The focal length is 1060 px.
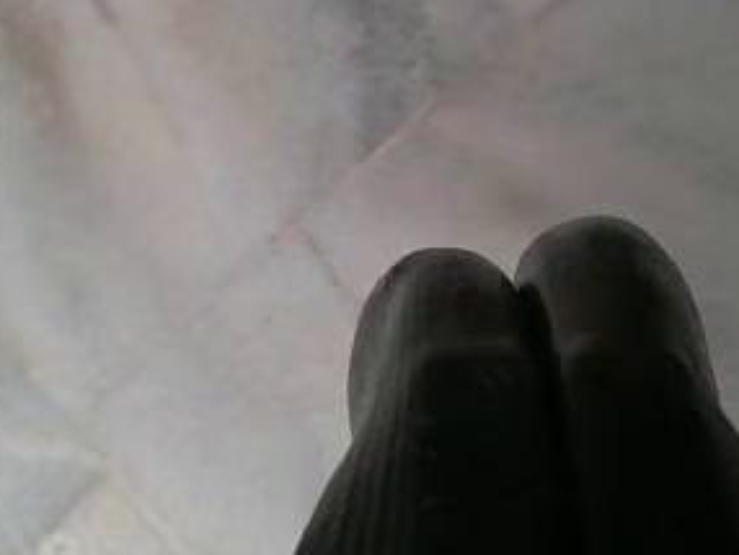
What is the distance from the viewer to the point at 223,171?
68.4 cm

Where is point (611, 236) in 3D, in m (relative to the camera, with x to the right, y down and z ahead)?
(0.021, -0.004, 0.091)

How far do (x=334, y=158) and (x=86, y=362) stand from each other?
209 mm

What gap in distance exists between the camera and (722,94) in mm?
643

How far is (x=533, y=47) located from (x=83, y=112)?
0.297m

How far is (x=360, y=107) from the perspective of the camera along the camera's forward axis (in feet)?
2.211

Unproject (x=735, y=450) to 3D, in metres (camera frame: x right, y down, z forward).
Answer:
(0.024, 0.011, 0.068)

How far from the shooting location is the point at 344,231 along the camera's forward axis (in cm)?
67.2

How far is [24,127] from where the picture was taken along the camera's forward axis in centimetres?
70.3

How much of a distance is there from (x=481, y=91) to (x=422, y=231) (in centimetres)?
9.8

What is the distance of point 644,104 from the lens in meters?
0.650

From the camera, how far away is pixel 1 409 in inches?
27.62

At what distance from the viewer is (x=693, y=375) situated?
7.2 cm

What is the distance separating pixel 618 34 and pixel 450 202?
5.99 inches

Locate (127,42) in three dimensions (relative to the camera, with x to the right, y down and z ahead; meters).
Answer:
(-0.158, -0.155, 0.695)

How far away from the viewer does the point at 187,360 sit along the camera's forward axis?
685 millimetres

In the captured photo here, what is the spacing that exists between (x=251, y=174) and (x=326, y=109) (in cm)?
6.4
